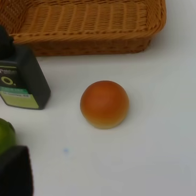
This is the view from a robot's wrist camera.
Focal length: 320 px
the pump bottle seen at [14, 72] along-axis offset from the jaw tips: 28.1cm
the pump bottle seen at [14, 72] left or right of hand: left
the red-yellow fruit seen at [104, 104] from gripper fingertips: 30.4cm
